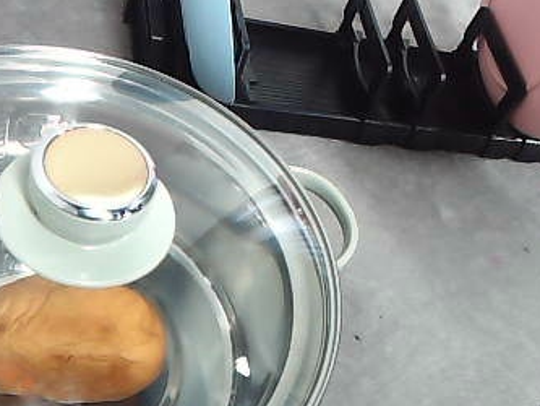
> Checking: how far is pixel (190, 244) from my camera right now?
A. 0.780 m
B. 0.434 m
B.
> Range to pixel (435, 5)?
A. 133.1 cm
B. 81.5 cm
B.
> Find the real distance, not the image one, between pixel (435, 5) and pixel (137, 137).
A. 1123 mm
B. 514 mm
B.
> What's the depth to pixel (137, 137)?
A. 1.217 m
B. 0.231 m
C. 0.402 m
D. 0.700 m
C.
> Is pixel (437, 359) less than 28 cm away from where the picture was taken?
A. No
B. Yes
A.
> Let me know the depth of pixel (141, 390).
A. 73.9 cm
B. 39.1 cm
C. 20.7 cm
B.
